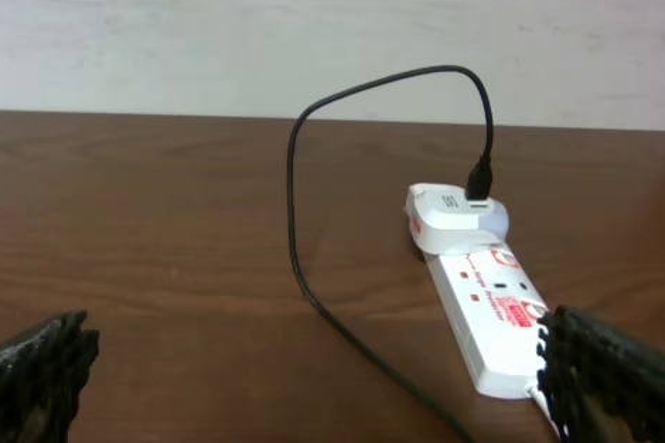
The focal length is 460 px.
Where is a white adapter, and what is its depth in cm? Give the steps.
Position in the image: (494, 303)
Edges: (444, 186), (531, 395)
Size in the image = √((531 − 444)² + (395 − 186)²) = 226 px
True size ≈ 15.9 cm
Depth = focal length × true size / size in the image = 460 × 15.9 / 226 = 32.4 cm
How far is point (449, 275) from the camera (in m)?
0.320
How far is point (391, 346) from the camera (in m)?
0.299
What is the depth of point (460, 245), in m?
0.337
